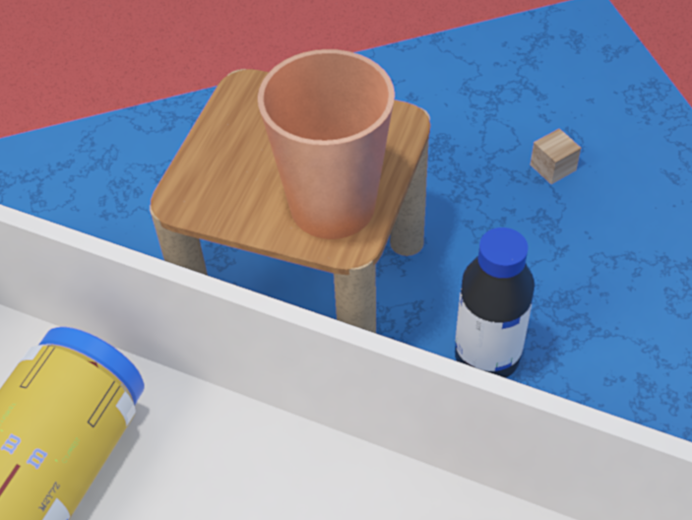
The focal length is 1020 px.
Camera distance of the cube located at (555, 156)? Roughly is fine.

About 813 mm

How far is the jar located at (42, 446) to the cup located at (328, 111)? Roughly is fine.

About 263 mm

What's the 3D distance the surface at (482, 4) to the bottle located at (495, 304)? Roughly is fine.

About 1415 mm

